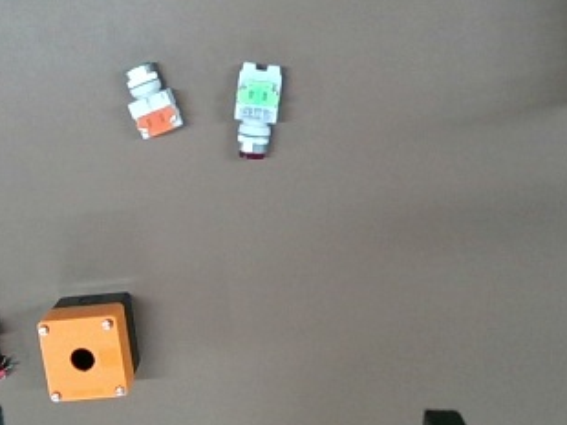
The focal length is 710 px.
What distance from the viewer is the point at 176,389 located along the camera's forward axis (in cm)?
71.0

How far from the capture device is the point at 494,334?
699 mm

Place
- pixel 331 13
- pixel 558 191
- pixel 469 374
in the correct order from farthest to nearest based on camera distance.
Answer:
pixel 469 374, pixel 558 191, pixel 331 13

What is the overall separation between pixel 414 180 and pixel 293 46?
0.17 meters

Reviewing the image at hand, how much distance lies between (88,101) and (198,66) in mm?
106

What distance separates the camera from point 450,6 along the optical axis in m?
0.62

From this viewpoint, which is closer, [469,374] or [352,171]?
[352,171]

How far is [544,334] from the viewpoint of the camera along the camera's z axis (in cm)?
69.9

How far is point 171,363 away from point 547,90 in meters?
0.44

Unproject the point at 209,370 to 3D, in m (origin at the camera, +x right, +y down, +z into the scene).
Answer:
(-0.074, 0.156, 0.706)

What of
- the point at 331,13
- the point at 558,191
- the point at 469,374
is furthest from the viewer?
the point at 469,374

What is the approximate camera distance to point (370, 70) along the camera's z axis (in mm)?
638

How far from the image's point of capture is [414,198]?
2.185 ft

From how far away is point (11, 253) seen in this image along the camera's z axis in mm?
675

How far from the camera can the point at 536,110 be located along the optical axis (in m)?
0.65

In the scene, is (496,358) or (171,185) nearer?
(171,185)

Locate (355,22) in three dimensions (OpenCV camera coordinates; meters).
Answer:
(0.064, -0.169, 0.628)

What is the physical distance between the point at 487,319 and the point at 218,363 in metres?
0.27

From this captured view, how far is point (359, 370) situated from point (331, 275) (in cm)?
10.2

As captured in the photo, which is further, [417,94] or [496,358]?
[496,358]

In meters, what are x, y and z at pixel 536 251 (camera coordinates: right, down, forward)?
(0.239, 0.036, 0.679)

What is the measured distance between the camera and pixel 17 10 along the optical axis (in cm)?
62.1

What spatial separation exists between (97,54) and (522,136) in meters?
0.39
